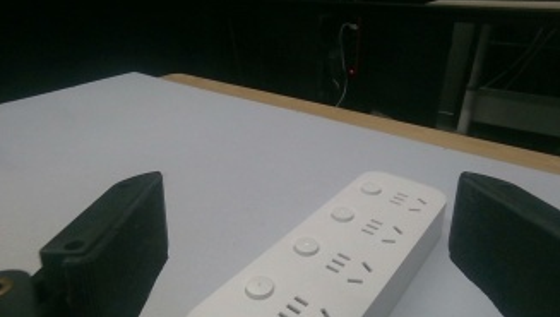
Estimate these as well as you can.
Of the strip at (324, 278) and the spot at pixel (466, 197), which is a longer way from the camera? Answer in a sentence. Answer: Between the strip at (324, 278) and the spot at pixel (466, 197), the object deeper in the scene is the strip at (324, 278).
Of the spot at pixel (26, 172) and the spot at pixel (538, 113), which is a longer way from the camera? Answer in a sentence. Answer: Between the spot at pixel (26, 172) and the spot at pixel (538, 113), the object deeper in the scene is the spot at pixel (538, 113).
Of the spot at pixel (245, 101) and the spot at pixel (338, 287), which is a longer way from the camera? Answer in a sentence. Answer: Between the spot at pixel (245, 101) and the spot at pixel (338, 287), the object deeper in the scene is the spot at pixel (245, 101).
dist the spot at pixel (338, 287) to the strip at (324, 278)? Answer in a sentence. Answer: The straight-line distance between the spot at pixel (338, 287) and the strip at (324, 278) is 0.9 cm.
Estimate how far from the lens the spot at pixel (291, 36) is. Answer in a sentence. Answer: The spot at pixel (291, 36) sits 159.5 cm from the camera.
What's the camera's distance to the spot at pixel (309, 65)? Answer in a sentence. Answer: The distance from the camera to the spot at pixel (309, 65) is 161.5 cm.
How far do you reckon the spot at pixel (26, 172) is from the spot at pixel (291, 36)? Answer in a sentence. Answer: The Euclidean distance from the spot at pixel (26, 172) to the spot at pixel (291, 36) measures 136.8 cm.
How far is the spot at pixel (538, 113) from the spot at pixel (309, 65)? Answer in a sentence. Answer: Between the spot at pixel (538, 113) and the spot at pixel (309, 65), the distance is 95.0 cm.
